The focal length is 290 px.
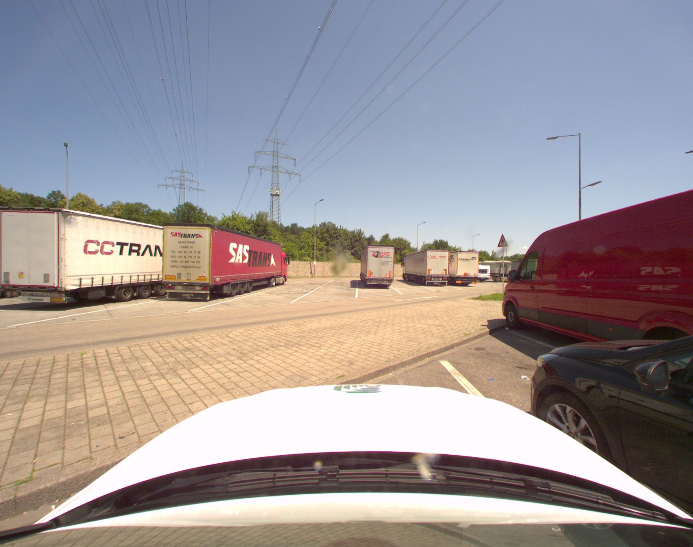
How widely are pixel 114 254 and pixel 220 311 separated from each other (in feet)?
21.2

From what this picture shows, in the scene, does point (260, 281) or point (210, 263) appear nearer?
point (210, 263)

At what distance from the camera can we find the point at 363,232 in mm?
62932

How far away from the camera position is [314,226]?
187 ft

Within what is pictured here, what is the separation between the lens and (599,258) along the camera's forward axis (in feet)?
15.7

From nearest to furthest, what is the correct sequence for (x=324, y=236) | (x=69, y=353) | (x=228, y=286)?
(x=69, y=353), (x=228, y=286), (x=324, y=236)

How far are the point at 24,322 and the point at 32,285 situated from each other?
2.96 m

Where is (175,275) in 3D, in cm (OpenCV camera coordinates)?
(-884, 8, 1532)

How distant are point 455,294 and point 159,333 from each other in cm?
1790

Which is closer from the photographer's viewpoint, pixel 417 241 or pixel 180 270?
pixel 180 270

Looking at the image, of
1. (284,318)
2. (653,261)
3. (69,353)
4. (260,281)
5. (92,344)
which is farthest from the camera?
(260,281)

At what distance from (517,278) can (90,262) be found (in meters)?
16.5

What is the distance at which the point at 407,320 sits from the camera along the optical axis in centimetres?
868

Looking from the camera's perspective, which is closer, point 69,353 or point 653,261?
point 653,261

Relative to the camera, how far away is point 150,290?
16.8 m

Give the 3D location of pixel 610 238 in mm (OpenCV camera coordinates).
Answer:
(4263, -563, 4618)

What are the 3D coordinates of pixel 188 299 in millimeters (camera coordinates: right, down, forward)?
(-8693, 1432, 16289)

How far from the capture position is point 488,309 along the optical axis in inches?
436

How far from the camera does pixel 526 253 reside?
7.31 m

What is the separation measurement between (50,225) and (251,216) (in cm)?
3486

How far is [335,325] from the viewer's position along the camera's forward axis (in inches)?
309

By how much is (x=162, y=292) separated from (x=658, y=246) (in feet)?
68.0

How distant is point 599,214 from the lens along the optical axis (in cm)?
496
